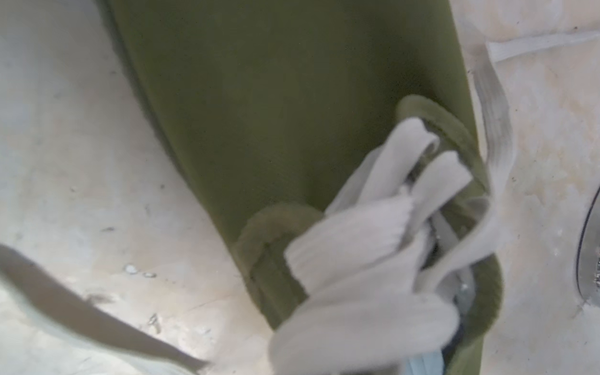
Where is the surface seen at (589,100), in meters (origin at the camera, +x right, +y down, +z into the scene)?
(0.195, -0.055, 0.205)

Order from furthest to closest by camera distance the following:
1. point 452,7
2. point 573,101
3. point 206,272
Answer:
point 573,101
point 452,7
point 206,272

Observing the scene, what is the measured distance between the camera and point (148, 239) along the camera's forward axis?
11.5 centimetres

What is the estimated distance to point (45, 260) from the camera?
0.343 feet

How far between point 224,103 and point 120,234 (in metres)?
0.054

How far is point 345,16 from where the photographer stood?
108mm

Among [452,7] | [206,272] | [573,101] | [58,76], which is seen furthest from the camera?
[573,101]

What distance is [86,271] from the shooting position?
0.360ft

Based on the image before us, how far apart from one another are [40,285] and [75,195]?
29 millimetres

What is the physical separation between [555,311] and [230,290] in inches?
10.94

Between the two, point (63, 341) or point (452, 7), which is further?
point (452, 7)

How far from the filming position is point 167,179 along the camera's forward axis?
114mm

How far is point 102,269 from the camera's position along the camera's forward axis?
0.365 ft

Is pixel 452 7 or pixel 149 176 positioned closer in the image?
pixel 149 176

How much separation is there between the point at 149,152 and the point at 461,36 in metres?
0.144

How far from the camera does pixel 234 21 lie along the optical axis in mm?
99

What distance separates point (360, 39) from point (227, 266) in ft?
0.303

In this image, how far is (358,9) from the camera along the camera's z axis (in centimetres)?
10.8

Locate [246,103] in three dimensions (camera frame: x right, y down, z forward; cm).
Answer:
(-1.6, -2.4, 10.3)

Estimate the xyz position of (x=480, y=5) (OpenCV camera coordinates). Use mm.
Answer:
(87, -81, 152)

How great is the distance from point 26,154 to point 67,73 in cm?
2.4

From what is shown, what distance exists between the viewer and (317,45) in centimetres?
10.7

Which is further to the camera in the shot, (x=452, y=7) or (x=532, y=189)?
(x=532, y=189)
